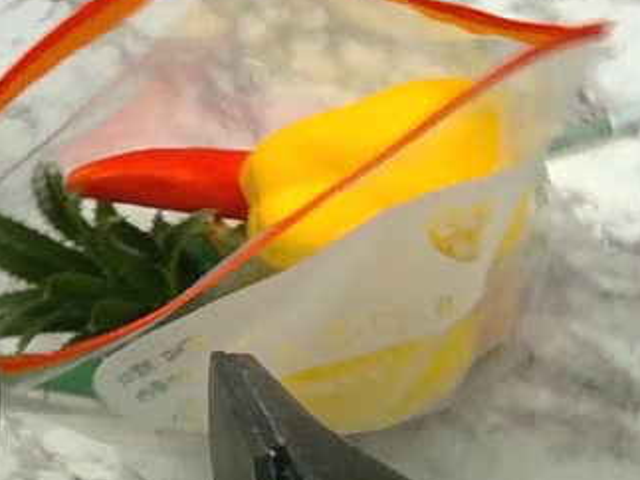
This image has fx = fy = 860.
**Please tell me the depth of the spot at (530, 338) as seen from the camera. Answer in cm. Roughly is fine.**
41 centimetres.

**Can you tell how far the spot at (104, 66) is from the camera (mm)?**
621 millimetres.

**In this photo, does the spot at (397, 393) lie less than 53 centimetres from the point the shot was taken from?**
Yes.

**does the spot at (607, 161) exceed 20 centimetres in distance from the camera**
Yes.

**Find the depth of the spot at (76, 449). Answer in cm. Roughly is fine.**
45 centimetres.

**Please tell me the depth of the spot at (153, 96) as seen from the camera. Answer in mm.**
587 millimetres.

